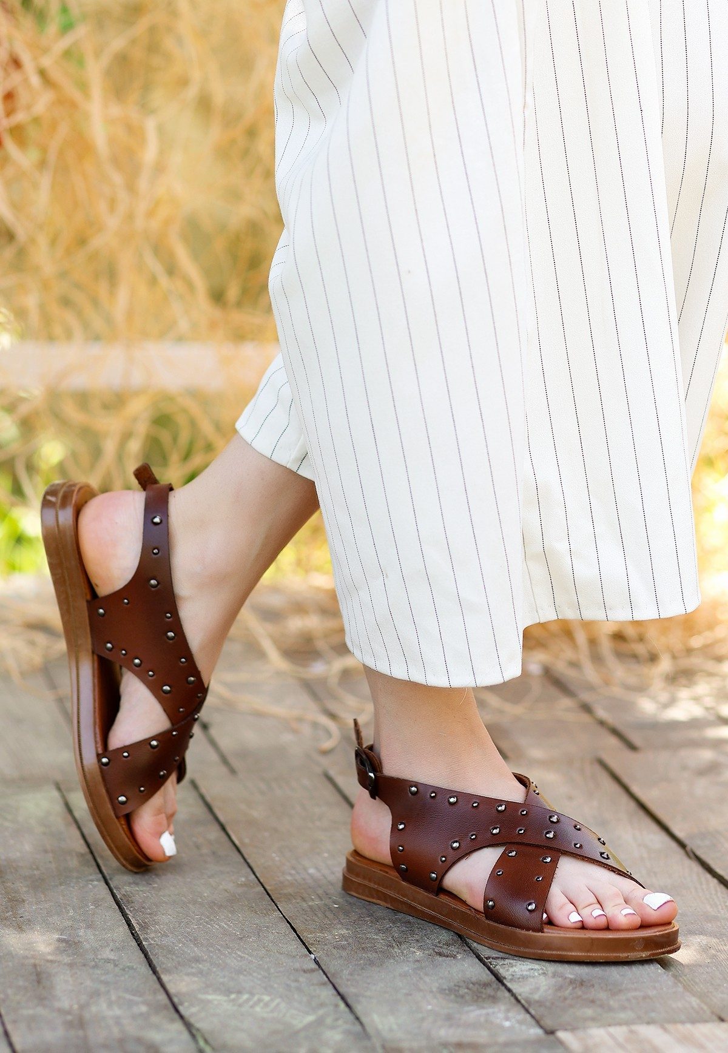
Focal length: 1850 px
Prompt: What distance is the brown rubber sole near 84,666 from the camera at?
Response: The range from the camera to the brown rubber sole near 84,666 is 117.9 centimetres.

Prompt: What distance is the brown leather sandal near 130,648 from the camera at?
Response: The range from the camera to the brown leather sandal near 130,648 is 116.5 centimetres.

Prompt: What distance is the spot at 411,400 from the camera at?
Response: The range from the camera to the spot at 411,400 is 100.5 centimetres.

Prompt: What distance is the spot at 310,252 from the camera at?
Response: The range from the camera to the spot at 310,252 is 102.5 centimetres.

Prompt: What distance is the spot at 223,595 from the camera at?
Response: The range from the camera to the spot at 223,595 is 116.8 centimetres.

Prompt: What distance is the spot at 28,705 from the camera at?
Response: The range from the camera to the spot at 28,705 is 147.5 centimetres.

